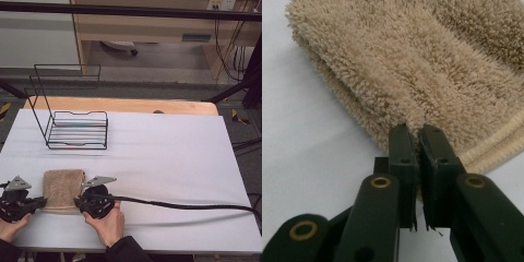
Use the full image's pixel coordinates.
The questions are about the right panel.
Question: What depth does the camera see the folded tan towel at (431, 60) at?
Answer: 4.7 inches

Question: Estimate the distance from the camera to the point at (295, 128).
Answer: 4.8 inches

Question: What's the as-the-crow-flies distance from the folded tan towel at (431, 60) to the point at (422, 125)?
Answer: 1.6 inches

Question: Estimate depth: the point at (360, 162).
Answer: 4.8 inches

